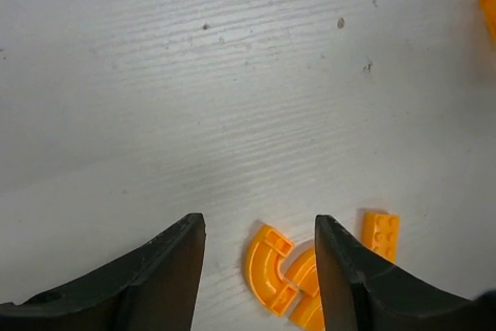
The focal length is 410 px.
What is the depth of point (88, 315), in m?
0.061
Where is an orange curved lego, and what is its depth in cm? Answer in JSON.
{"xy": [270, 246], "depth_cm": 19.3}
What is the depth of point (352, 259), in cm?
10.0
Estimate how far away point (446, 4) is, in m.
0.234
